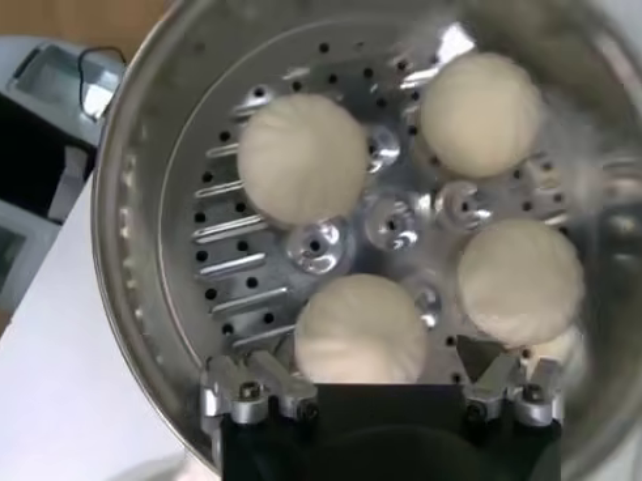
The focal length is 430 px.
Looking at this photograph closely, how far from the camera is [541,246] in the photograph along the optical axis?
0.742 ft

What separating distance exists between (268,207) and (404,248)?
3.59 inches

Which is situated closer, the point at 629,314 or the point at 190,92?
the point at 629,314

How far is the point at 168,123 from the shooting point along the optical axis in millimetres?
243

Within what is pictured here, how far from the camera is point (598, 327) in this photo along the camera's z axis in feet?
0.748

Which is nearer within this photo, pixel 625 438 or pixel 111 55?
pixel 625 438

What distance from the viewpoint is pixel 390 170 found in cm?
27.6

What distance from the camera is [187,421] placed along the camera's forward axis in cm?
21.5

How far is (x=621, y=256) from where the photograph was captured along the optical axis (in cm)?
23.0

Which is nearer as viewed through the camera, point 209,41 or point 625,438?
point 625,438

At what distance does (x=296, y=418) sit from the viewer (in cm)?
14.3

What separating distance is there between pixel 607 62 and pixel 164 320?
0.913 ft

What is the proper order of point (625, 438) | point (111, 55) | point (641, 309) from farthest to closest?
point (111, 55)
point (641, 309)
point (625, 438)

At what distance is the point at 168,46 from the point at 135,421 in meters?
0.314

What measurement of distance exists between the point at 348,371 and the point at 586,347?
135 millimetres

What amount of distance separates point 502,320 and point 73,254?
1.195ft

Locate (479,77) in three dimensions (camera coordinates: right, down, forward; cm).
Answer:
(9.3, -9.5, 24.4)

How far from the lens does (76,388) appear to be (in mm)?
382

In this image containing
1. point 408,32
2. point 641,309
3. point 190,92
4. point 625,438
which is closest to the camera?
point 625,438

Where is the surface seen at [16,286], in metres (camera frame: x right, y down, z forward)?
(-0.602, 0.092, 0.897)

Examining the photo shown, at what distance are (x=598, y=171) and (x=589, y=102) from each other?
0.139 ft

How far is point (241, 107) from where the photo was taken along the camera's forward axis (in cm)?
27.7

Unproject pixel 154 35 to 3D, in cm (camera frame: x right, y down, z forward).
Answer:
(-7.7, -9.6, 20.6)
